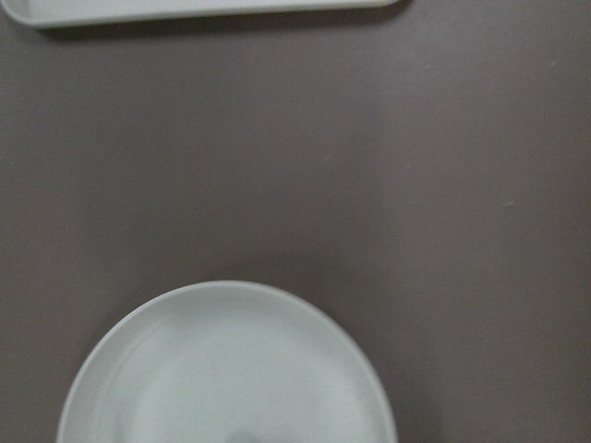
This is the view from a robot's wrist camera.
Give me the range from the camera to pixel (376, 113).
That's 28.5 cm.

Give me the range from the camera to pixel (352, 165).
That's 28.2 cm.

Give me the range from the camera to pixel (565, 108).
That's 27.4 cm.

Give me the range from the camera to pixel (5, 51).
That's 32.0 cm.

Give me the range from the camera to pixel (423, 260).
That's 27.2 cm.

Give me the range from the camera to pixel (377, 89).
That's 28.7 cm.

